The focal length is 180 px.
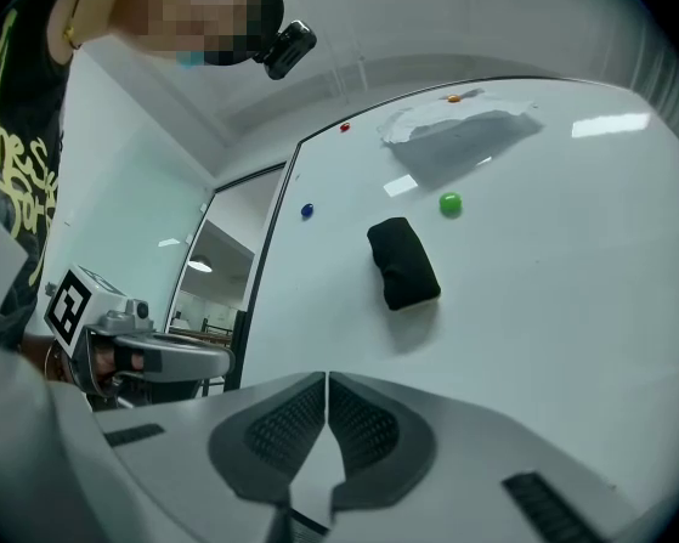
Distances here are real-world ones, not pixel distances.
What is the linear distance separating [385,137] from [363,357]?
0.41m

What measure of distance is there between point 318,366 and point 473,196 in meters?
0.31

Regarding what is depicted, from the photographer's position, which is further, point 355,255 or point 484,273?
point 355,255

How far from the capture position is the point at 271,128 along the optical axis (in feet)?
4.46

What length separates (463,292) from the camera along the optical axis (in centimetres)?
18.2

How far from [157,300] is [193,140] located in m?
1.48

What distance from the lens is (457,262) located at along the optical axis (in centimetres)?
19.7

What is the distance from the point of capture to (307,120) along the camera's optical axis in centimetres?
127.0

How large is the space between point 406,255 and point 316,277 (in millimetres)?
147

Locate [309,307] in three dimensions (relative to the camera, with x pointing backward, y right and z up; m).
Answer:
(-0.268, -0.045, -0.055)

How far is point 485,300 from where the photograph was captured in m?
0.17

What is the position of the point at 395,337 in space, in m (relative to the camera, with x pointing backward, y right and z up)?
(-0.197, 0.064, -0.074)

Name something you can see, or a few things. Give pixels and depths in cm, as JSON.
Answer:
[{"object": "eraser", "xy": [402, 262], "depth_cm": 18.6}]

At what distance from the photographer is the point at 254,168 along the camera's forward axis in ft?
4.30

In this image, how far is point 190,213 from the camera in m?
1.32

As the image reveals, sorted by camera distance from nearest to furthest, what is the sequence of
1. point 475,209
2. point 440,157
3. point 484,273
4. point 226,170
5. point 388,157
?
1. point 484,273
2. point 475,209
3. point 440,157
4. point 388,157
5. point 226,170

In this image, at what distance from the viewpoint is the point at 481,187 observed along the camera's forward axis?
0.711ft

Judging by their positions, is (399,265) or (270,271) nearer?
(399,265)
